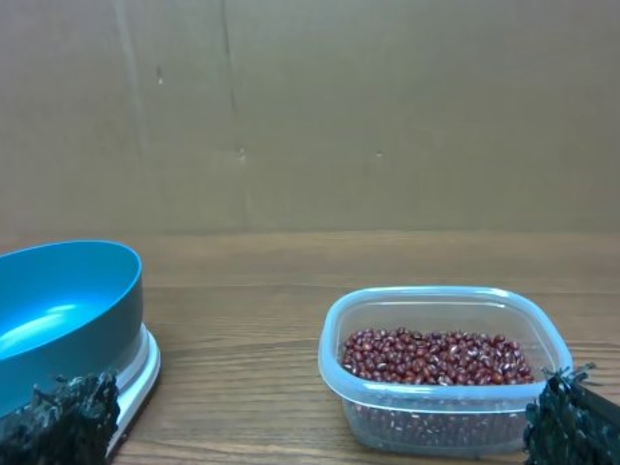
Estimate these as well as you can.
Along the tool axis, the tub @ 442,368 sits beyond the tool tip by 16.4 centimetres.
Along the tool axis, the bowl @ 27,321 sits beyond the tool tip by 23.5 centimetres.
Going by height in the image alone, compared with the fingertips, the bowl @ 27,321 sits higher.
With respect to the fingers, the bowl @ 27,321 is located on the left.
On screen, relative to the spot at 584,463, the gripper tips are higher.
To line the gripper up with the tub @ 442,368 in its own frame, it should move 7.7 centimetres to the right and 13.5 centimetres down.
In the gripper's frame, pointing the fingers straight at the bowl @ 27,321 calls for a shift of 26.4 centimetres to the left and 14.8 centimetres down.
